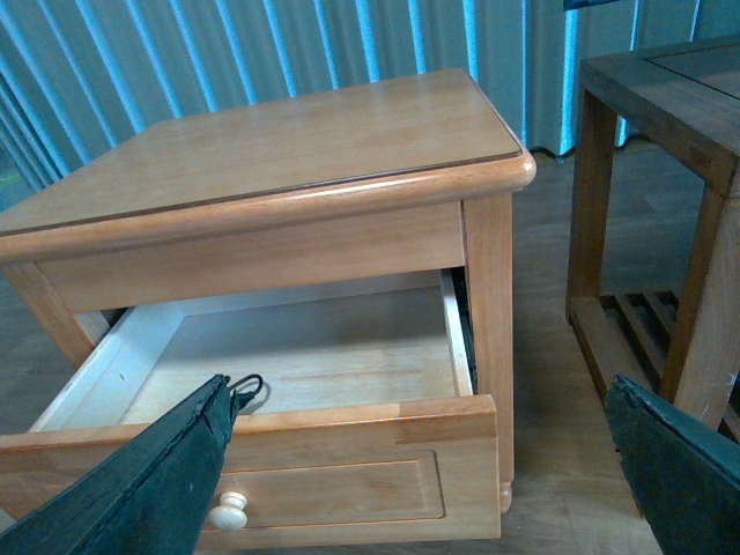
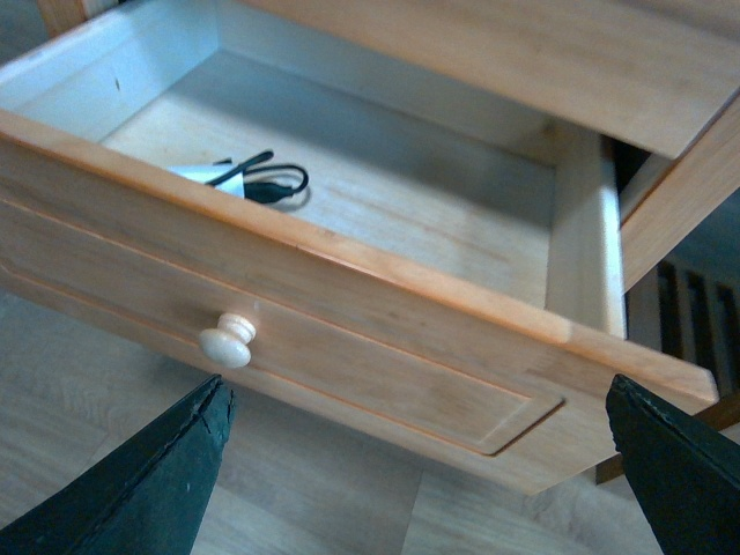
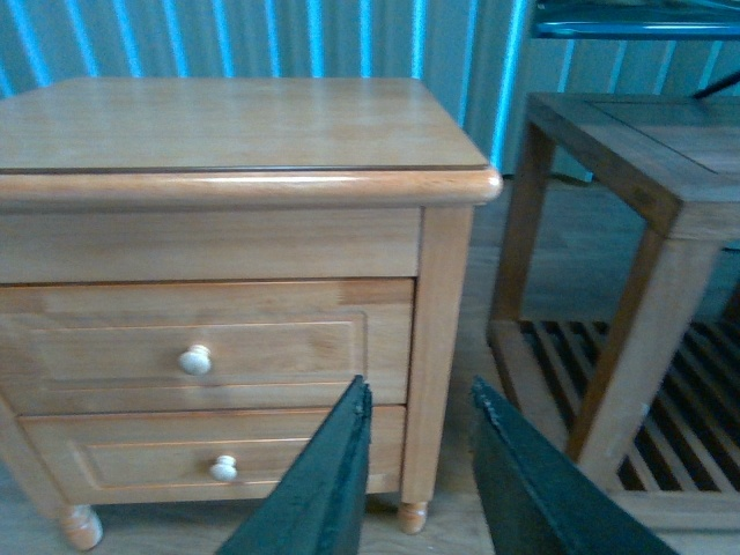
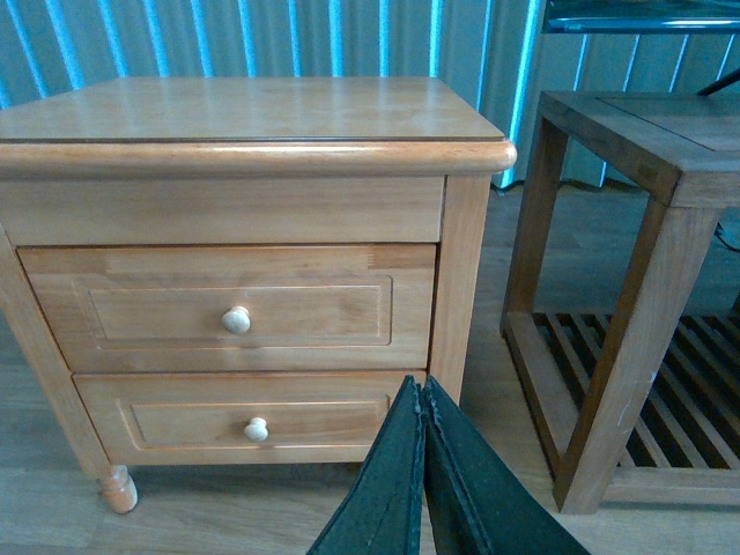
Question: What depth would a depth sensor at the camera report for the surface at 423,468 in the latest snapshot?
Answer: I'd estimate 8.3 centimetres.

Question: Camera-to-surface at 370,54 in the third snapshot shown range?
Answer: About 134.4 centimetres from the camera.

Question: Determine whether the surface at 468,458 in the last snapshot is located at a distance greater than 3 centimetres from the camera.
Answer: yep

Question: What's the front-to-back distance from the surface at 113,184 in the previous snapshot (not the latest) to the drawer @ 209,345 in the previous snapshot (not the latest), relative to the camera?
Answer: 9.3 centimetres more distance.

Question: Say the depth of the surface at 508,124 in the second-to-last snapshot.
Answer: Around 144.5 centimetres.

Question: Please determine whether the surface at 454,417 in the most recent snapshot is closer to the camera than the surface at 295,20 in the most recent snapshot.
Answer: yep

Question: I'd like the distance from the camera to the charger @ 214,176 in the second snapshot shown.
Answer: Looks like 29.9 centimetres.

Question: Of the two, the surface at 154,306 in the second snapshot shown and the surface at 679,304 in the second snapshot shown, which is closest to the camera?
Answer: I'd say the surface at 154,306 in the second snapshot shown.

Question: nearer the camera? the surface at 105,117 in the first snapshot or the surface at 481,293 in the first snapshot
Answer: The surface at 481,293 in the first snapshot is closest.

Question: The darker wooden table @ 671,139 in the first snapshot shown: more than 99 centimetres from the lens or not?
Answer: nope

